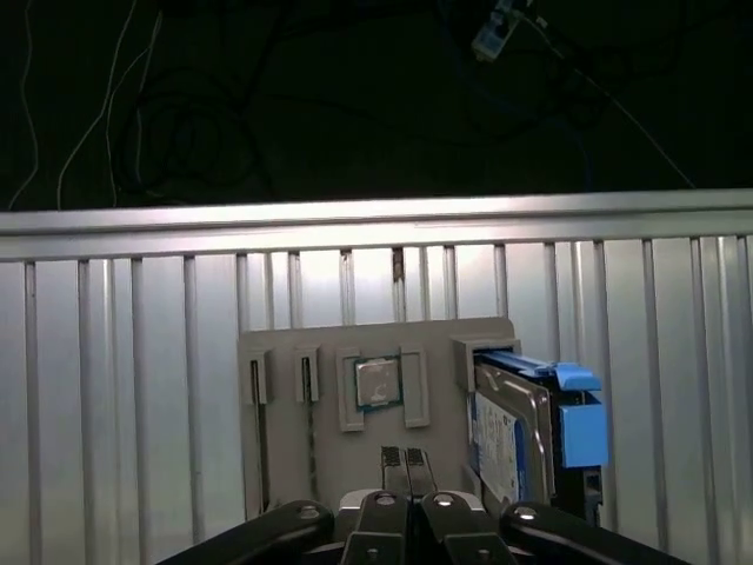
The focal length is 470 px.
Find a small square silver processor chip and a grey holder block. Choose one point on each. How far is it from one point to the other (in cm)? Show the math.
Small square silver processor chip: pixel (378, 376), depth ≈ 34.1 cm
Grey holder block: pixel (414, 376), depth ≈ 34.3 cm
Offset across the image ≈ 2.7 cm
Depth offset = 34.3 − 34.1 = 0.2 cm
Straight-line distance = √(offset across the image² + depth offset²) = √(2.7² + 0.2²) = 2.7 cm
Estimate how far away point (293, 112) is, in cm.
118.3
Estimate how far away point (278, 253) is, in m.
0.358
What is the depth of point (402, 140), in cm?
119.3
